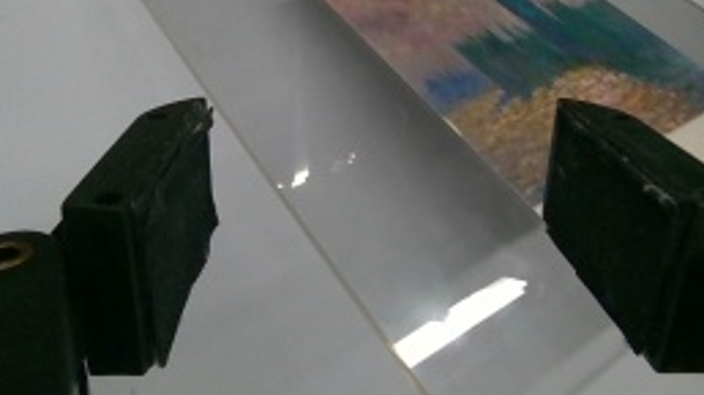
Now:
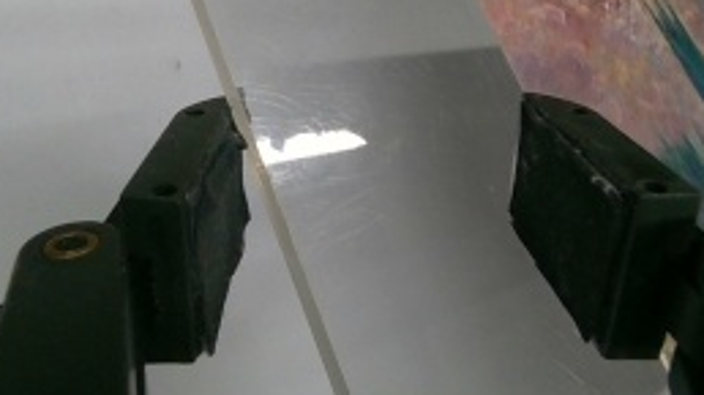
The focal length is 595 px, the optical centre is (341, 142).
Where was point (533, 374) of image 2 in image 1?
[483, 197]
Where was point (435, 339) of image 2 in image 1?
[401, 182]
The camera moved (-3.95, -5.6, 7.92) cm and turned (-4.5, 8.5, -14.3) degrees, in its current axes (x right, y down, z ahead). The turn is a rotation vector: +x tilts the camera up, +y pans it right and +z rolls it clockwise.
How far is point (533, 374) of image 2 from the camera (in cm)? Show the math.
Match in image 1: (483, 197)
Lens distortion: small
Without the rotation = (483, 197) rotated by (4.5, -8.5, 14.3) degrees = (381, 171)
Disparity in y = 171 − 374 = -203 px
Pixels from centre = 171 − 142 = 29 px
Depth = (focal length × move down − pixels from centre × move ahead) / disparity = (595 × (-5.6) − 29 × 7.92) / (-203) = (-3332 − 229.68) / (-203) = -3561.68 / (-203) = 17.5 cm
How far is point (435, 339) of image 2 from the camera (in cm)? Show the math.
Match in image 1: (401, 182)
Lens distortion: small
Without the rotation = (401, 182) rotated by (4.5, -8.5, 14.3) degrees = (307, 138)
Disparity in y = 138 − 339 = -201 px
Pixels from centre = 138 − 142 = -4 px
Depth = (focal length × move down − pixels from centre × move ahead) / disparity = (595 × (-5.6) − (-4) × 7.92) / (-201) = (-3332 − (-31.68)) / (-201) = -3300.32 / (-201) = 16.4 cm
